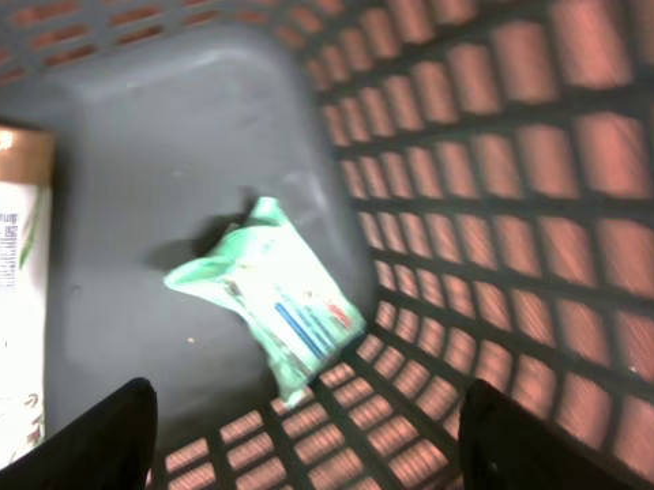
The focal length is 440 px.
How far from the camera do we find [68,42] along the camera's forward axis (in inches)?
8.05

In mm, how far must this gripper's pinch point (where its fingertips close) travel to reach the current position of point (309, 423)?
174

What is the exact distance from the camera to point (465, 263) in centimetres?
21.8

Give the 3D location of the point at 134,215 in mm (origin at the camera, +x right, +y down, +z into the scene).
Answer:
(-116, -18, 260)

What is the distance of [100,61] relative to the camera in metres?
0.237

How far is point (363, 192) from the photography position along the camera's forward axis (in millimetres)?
275

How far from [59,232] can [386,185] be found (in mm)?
190

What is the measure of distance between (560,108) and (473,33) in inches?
1.61

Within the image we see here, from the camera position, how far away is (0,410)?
0.223 meters

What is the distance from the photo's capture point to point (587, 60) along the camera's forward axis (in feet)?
0.423

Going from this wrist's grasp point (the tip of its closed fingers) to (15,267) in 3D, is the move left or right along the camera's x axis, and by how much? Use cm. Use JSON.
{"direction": "left", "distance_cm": 14.9}

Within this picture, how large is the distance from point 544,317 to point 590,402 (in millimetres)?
35

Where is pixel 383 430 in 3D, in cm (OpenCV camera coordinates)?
(2.9, 9.8, 23.4)

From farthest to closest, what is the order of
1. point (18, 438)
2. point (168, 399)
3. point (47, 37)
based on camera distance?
point (168, 399) → point (18, 438) → point (47, 37)

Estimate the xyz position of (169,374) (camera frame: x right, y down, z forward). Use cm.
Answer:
(-10.0, 8.2, 27.4)

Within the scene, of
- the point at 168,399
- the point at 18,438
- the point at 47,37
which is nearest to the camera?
the point at 47,37

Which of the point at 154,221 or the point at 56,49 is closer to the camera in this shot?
the point at 56,49

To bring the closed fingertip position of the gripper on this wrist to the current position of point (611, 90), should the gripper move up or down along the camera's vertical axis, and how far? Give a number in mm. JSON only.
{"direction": "up", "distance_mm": 77}

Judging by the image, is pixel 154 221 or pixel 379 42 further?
pixel 154 221

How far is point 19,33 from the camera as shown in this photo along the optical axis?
0.592ft

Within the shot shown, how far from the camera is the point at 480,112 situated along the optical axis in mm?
170

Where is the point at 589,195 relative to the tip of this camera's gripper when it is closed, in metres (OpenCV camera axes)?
(0.091, -0.050, 0.052)

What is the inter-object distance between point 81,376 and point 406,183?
0.724 ft

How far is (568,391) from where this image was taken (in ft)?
0.605

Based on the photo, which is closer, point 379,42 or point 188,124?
point 379,42

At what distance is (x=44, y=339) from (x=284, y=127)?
0.189 meters

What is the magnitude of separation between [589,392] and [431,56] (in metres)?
0.146
